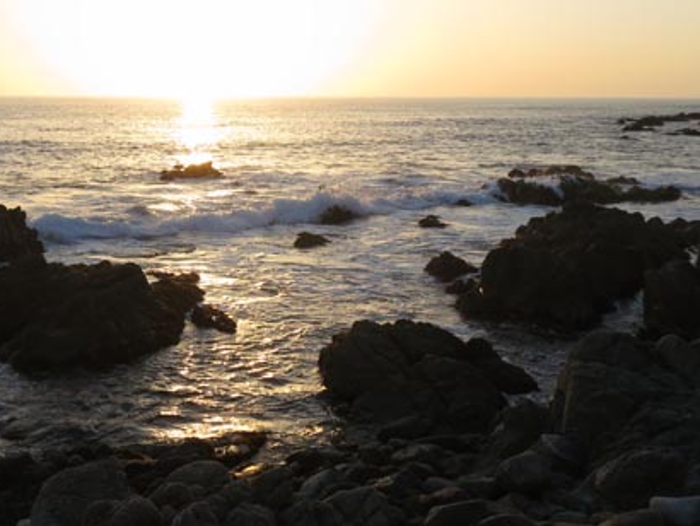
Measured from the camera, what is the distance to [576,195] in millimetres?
45286

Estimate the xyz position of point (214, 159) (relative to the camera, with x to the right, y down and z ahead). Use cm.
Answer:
(-1147, -871, 7033)

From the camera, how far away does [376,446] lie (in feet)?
40.0

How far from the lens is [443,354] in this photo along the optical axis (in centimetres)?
1520

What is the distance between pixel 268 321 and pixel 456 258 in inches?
310

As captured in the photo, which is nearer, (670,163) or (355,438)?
(355,438)

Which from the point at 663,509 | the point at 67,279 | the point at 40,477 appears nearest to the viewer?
the point at 663,509

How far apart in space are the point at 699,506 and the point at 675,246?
54.7 feet

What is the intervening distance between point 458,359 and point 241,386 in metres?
3.89

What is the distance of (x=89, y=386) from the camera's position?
50.3 ft

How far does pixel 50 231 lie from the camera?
33.0m

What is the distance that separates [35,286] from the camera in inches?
712

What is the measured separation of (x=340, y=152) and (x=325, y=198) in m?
38.2

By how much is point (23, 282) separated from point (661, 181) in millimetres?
42172

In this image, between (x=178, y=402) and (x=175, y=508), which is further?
(x=178, y=402)

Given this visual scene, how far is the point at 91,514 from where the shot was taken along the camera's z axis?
20.0 ft

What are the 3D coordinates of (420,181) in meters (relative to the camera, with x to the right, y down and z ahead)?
(4.07, -4.78, 50.63)

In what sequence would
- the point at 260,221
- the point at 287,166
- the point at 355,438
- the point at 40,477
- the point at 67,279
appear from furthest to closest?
the point at 287,166
the point at 260,221
the point at 67,279
the point at 355,438
the point at 40,477

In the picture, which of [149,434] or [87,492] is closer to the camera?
[87,492]

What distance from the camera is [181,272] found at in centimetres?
2555

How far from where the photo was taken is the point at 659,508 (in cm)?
862

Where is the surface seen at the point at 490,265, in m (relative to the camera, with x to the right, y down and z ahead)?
(3.33, 0.06, 20.89)

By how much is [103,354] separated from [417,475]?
840cm
